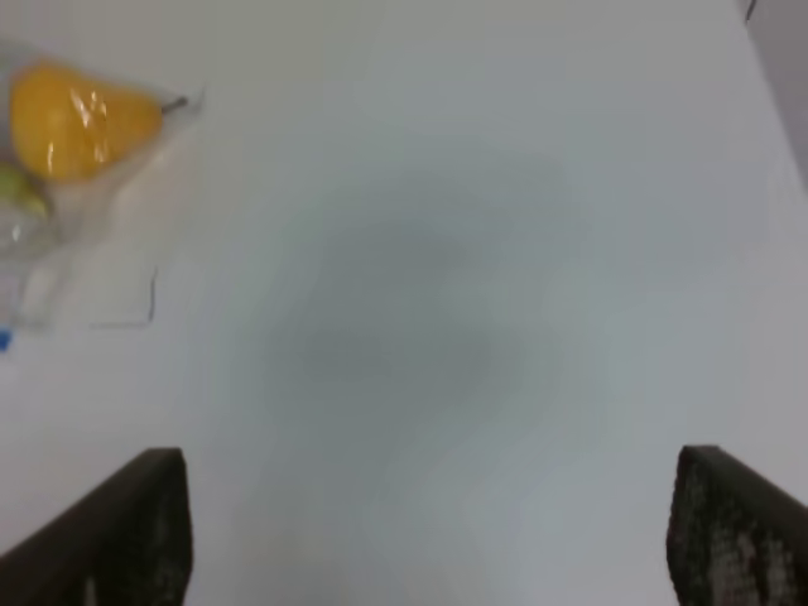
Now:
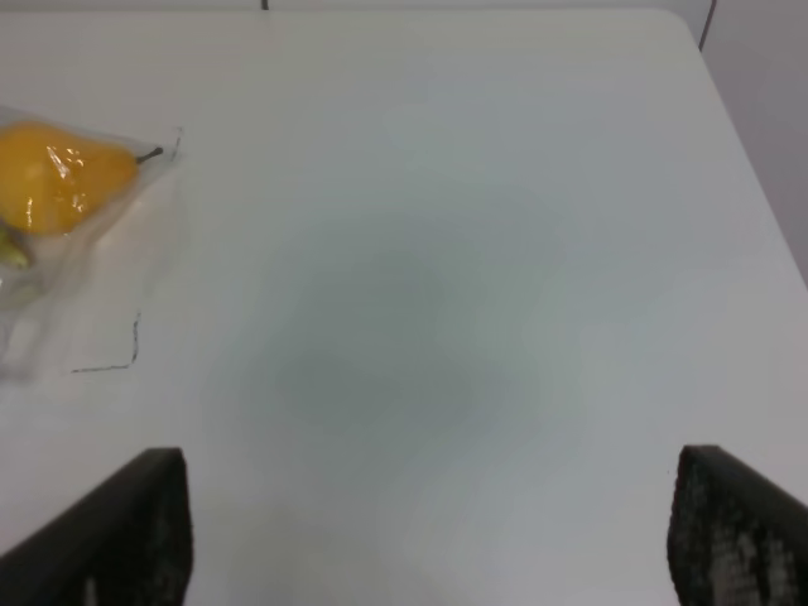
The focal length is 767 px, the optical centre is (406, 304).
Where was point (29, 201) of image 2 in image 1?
[50, 147]
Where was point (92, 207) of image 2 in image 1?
[114, 157]
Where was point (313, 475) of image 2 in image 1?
[326, 446]
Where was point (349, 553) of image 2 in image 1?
[358, 527]
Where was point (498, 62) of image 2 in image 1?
[537, 26]
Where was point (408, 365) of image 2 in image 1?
[427, 339]
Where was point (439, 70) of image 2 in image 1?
[476, 31]
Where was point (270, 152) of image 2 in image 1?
[297, 109]
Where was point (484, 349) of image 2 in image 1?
[505, 327]
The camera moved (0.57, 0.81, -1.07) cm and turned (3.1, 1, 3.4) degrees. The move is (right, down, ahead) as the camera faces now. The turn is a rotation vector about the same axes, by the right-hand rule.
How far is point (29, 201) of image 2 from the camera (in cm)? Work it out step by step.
Match in image 1: (50, 147)
Lens distortion: small
Without the rotation = (50, 147) rotated by (-3.1, -1, -3.4) degrees = (29, 210)
Disparity in y = 210 − 201 = 9 px, too small to triangulate
Depth ≈ 50.4 cm
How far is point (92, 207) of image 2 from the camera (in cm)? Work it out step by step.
Match in image 1: (114, 157)
Lens distortion: small
Without the rotation = (114, 157) rotated by (-3.1, -1, -3.4) degrees = (94, 217)
Disparity in y = 217 − 207 = 10 px
Pixels from centre = 217 − 304 = -87 px
Depth = (focal length × move down − pixels from centre × move ahead) / disparity = (767 × 0.81 − (-87) × (-1.07)) / 10 = (621.27 − 93.09) / 10 = 528.18 / 10 = 52.8 cm
